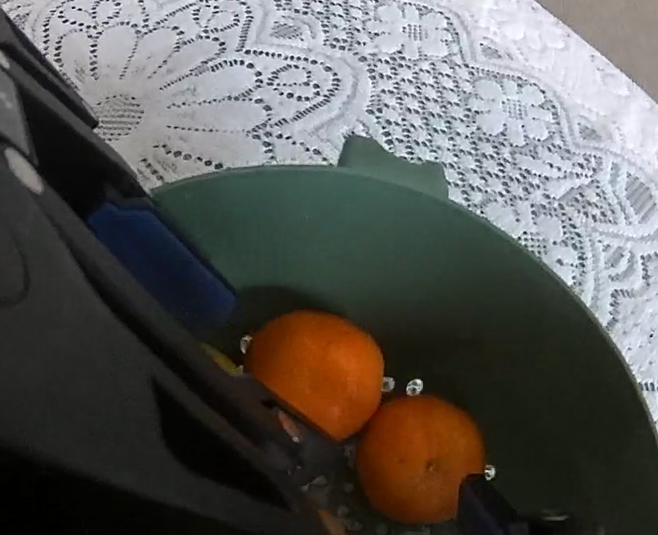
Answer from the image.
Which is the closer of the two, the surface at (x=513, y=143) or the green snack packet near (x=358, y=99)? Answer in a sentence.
I can't see the green snack packet here.
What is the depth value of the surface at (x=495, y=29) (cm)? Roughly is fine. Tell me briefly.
35 centimetres, roughly.
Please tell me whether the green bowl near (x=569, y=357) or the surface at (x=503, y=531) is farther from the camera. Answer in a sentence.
The green bowl near (x=569, y=357) is deeper.
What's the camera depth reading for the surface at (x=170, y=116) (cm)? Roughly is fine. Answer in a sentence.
That's 27 centimetres.
